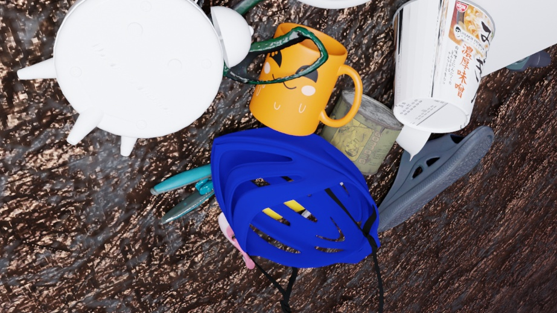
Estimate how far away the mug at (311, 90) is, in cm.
59.0
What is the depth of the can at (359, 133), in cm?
70.7
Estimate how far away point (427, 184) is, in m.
0.859
